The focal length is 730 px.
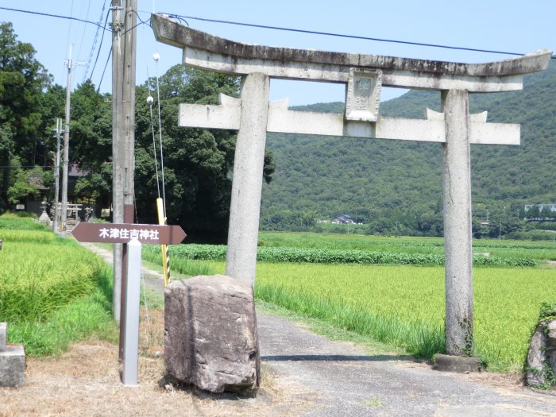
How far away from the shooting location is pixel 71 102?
64.5m

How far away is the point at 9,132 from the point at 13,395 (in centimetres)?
5280

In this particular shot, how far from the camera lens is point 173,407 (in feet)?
21.9

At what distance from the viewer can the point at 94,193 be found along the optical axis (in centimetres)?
5719

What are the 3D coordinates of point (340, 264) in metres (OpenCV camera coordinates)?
(3.35, 3.03, 39.22)

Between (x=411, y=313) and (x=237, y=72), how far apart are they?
9.78 metres

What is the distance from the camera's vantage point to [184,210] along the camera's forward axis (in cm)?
4838

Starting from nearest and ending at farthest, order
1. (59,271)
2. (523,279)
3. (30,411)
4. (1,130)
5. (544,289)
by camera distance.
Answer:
(30,411) → (59,271) → (544,289) → (523,279) → (1,130)

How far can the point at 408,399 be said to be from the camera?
24.8 ft

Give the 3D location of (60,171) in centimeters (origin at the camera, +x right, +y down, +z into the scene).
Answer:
(-1933, -325, 6500)

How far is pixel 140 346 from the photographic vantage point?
10.1 metres

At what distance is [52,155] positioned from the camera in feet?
206

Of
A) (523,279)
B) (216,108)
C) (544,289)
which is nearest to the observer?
(216,108)

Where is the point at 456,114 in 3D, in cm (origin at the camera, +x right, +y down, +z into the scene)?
(236, -124, 967)

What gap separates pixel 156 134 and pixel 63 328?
124 ft

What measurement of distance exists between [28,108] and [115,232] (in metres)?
55.9

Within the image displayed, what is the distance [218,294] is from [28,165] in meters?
58.9

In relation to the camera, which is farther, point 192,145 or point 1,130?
point 1,130

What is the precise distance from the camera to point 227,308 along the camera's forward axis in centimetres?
705

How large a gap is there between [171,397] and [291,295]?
10992mm

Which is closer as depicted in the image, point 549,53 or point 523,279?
point 549,53

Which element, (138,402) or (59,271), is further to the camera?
(59,271)

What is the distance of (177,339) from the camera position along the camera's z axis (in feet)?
23.6
